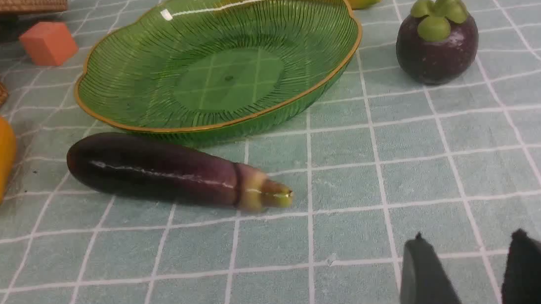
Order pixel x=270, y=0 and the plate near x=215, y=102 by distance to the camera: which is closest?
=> plate near x=215, y=102
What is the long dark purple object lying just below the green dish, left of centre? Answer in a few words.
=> An eggplant
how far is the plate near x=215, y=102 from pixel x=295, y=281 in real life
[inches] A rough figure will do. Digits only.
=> 8
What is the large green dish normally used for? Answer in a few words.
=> Holding or serving food
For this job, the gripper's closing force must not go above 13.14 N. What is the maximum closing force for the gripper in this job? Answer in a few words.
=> 13.14 N
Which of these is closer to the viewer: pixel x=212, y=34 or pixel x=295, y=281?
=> pixel x=295, y=281
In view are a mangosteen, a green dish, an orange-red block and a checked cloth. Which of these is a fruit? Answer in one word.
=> Mangosteen
